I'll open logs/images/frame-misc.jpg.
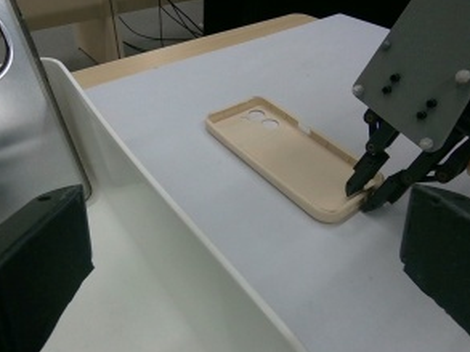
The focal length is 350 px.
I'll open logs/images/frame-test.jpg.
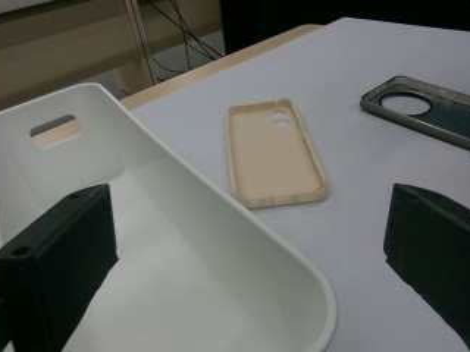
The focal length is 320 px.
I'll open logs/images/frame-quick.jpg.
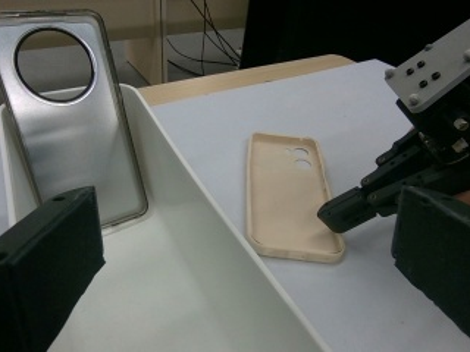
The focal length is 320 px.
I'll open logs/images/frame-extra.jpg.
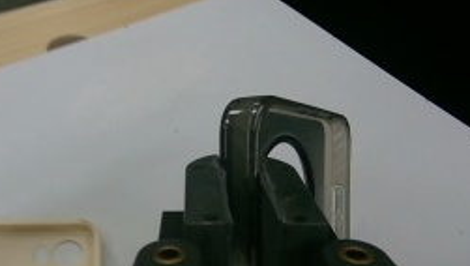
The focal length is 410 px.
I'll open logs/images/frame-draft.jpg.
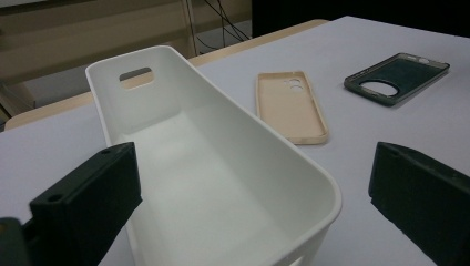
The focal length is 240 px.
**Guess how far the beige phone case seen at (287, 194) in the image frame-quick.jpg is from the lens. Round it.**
Looks like 0.32 metres.

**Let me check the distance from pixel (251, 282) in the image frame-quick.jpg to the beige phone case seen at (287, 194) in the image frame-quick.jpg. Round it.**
Straight line: 0.18 metres.

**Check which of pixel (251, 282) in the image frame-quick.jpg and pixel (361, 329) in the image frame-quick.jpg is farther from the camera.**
Farther: pixel (361, 329) in the image frame-quick.jpg

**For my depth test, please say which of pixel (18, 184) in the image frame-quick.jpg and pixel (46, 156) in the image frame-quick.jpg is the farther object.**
That would be pixel (46, 156) in the image frame-quick.jpg.

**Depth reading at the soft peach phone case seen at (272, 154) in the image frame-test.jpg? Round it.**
That's 0.33 metres.

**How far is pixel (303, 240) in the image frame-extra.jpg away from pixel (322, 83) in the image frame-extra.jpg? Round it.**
Close to 0.35 metres.

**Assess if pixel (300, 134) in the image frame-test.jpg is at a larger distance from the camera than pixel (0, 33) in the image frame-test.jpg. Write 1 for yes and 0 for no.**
0

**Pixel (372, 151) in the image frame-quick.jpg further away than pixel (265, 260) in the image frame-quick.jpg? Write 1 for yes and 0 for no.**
1

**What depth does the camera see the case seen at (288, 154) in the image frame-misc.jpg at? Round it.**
Estimated at 0.34 metres.

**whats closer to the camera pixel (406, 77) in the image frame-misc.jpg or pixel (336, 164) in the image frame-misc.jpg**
That would be pixel (406, 77) in the image frame-misc.jpg.

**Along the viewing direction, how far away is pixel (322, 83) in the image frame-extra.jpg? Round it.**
Pixel (322, 83) in the image frame-extra.jpg sits about 0.41 metres away.

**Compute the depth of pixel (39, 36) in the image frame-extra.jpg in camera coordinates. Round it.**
Its depth is about 0.38 metres.

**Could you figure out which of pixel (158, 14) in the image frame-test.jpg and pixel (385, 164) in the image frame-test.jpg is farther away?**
Pixel (158, 14) in the image frame-test.jpg, it's more distant.

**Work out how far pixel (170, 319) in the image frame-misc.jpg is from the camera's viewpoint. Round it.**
The camera is 0.21 metres from pixel (170, 319) in the image frame-misc.jpg.

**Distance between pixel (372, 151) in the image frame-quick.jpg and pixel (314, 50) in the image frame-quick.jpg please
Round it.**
Close to 1.17 metres.

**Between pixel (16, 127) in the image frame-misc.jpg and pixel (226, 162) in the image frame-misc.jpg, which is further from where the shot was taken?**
Pixel (226, 162) in the image frame-misc.jpg sits farther back.

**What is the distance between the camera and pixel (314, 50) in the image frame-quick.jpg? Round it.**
Estimated at 1.43 metres.

